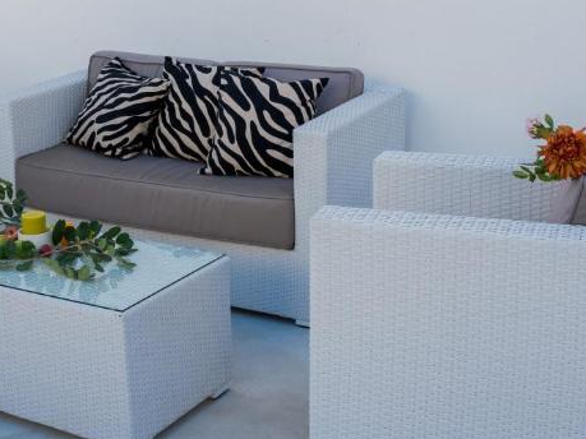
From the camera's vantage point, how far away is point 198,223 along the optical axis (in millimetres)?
4173

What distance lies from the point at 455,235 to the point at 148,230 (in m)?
1.92

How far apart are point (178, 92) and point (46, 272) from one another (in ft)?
4.79

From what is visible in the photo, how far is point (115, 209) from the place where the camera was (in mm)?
4347

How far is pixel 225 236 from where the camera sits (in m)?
4.14

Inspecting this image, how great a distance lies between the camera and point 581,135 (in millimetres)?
2842

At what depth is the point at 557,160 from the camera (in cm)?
283

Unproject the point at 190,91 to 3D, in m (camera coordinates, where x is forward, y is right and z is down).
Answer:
(4.55, -0.41, -0.52)

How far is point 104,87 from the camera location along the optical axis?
478 cm

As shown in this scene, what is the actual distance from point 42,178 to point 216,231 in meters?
0.85

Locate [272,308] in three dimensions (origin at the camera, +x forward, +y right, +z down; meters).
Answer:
(4.18, -0.08, 0.33)

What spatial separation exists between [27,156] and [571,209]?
2.57m

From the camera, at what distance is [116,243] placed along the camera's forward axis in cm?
345

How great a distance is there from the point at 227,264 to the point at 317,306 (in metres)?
0.71

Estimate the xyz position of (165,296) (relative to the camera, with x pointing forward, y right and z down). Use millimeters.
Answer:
(3168, -360, 218)

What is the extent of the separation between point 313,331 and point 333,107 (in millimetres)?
1800

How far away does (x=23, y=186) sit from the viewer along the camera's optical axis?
4.58 meters

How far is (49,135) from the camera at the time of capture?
478 cm
